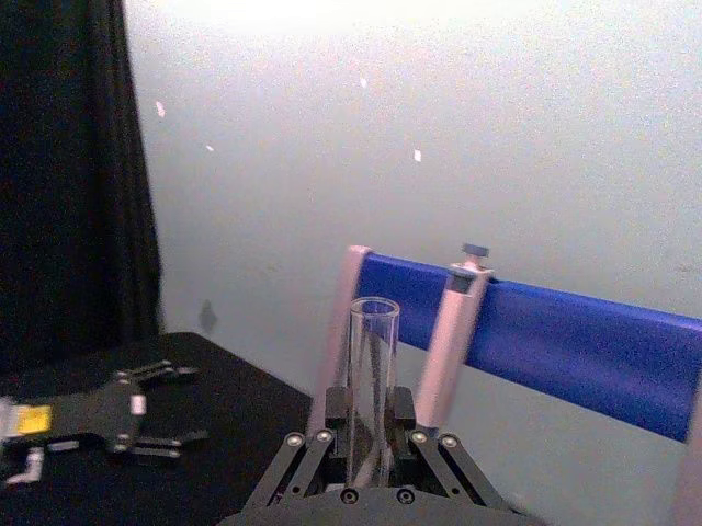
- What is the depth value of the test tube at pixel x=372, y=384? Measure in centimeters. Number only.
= 14
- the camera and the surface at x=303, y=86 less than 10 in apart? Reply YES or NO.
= NO
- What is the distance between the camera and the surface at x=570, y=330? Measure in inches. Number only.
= 11
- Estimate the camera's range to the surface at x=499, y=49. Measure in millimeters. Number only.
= 396
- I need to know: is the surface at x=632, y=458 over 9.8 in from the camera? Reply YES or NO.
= YES
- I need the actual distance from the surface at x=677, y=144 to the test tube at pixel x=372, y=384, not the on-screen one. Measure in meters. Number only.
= 0.32
